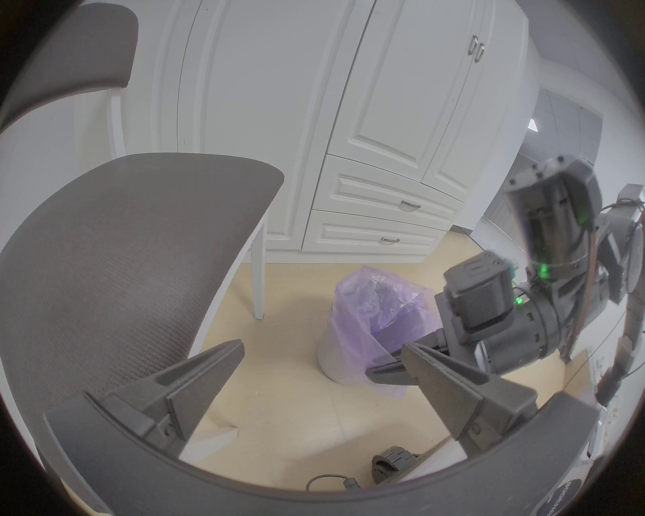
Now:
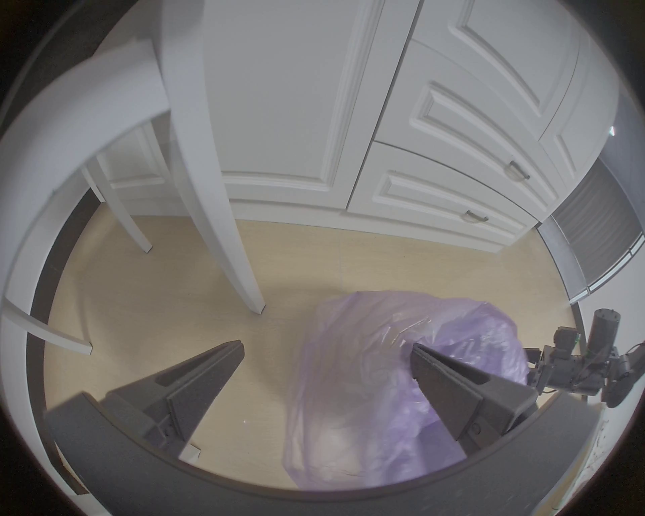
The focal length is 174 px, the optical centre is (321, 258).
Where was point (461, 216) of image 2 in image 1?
[379, 242]
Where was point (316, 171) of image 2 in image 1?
[281, 229]
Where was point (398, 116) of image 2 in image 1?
[324, 194]
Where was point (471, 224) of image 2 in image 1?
[389, 245]
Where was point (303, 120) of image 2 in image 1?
[273, 202]
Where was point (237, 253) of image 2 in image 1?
[254, 271]
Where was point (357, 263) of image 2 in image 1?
[313, 284]
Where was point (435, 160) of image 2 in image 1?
[350, 213]
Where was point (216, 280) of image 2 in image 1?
[220, 303]
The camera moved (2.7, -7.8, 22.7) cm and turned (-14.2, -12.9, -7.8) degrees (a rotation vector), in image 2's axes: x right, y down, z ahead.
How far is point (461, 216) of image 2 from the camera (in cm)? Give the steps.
Match in image 1: (379, 242)
Lens distortion: too large to triangulate
Estimated depth ≈ 42.6 cm
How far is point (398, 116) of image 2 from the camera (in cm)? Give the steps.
Match in image 1: (324, 194)
Lens distortion: too large to triangulate
Estimated depth ≈ 22.7 cm
